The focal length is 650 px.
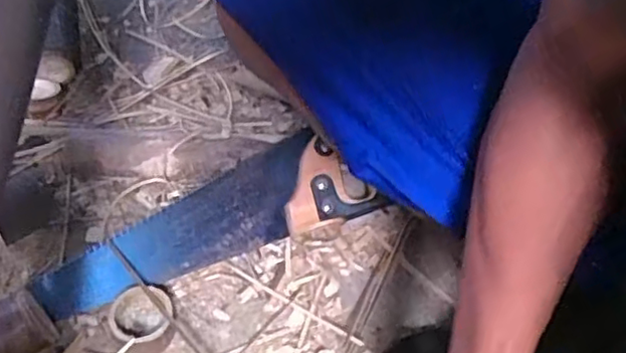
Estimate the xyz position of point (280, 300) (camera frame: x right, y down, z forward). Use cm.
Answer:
(-3.3, 12.6, 66.6)

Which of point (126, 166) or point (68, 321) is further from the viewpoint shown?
point (126, 166)

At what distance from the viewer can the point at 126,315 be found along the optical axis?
63.7 centimetres

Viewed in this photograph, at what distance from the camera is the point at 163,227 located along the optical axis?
69.3 cm

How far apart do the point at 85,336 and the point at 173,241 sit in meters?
0.128

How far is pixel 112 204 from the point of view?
2.391 ft

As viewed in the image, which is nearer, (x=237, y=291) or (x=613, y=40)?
(x=613, y=40)

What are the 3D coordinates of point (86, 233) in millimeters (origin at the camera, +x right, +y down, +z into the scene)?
(-249, 63, 706)

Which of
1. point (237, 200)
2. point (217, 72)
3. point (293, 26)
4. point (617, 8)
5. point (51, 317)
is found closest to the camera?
point (617, 8)

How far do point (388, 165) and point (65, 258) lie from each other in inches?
15.19

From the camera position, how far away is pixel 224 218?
701mm

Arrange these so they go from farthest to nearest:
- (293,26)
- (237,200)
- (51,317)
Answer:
(237,200), (51,317), (293,26)

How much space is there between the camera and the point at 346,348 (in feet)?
2.080

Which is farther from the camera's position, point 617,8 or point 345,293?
point 345,293

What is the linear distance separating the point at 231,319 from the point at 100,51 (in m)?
0.446

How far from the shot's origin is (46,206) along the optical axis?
2.418ft

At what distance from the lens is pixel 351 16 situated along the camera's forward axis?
473mm

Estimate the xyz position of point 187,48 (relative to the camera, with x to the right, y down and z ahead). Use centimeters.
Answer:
(-17.6, -17.9, 90.7)

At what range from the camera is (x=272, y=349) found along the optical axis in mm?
637

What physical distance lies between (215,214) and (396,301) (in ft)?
0.693

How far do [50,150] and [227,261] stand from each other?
0.870 feet

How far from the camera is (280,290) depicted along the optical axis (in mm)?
671

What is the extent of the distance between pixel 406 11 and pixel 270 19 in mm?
98
